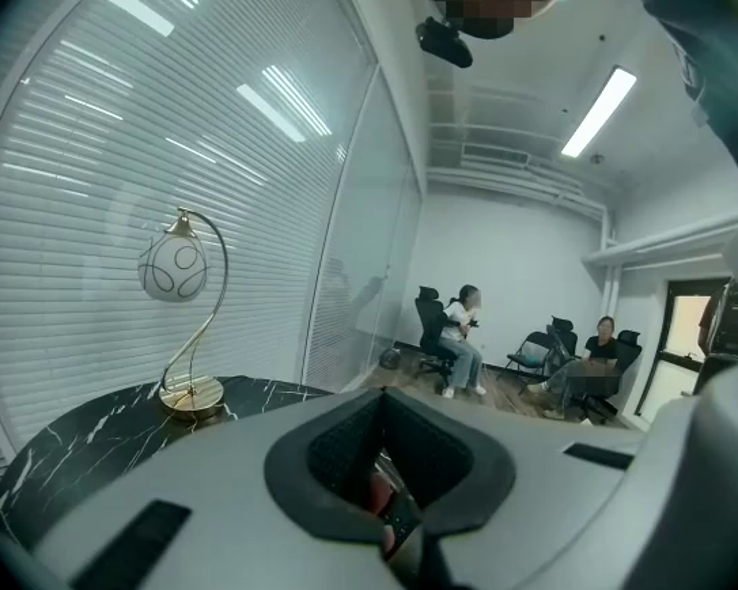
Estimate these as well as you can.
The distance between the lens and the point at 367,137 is 1.01 m.
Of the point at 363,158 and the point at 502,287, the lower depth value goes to the point at 363,158.
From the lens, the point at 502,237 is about 2.57 m away.
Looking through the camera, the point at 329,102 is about 0.66 m away.
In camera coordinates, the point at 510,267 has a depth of 2.54 m.
